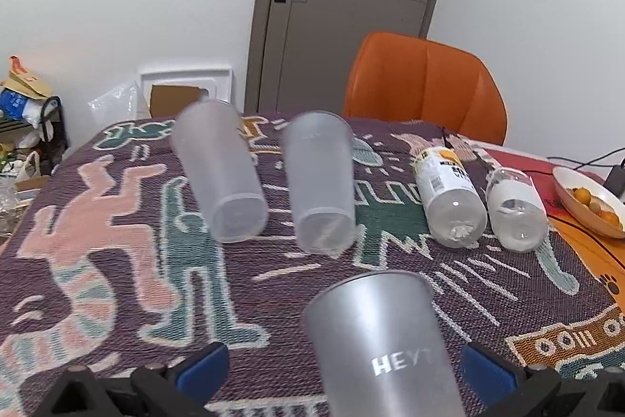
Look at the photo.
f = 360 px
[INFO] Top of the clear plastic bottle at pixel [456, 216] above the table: 0.059 m
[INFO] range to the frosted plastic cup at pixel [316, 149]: 0.324 m
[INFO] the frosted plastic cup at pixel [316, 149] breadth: 0.058 m
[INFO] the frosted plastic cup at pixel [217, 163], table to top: 0.078 m
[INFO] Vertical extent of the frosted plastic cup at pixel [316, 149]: 0.073 m
